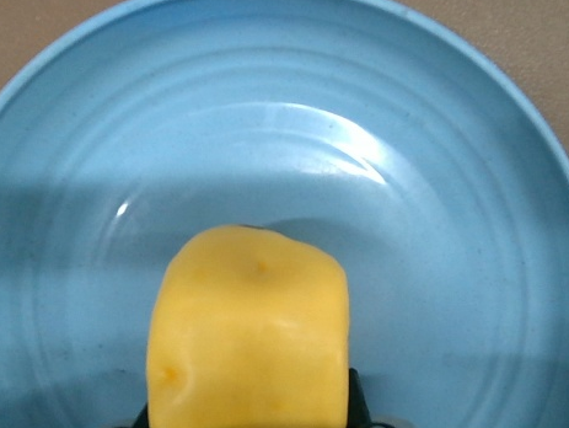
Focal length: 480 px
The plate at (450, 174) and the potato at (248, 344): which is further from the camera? The plate
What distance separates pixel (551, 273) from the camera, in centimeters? 13.8 cm
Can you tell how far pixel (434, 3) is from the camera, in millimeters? 147 mm
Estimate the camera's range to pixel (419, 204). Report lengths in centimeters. 14.9 cm
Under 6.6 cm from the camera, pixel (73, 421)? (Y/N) N
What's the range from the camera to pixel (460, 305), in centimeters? 15.1 cm
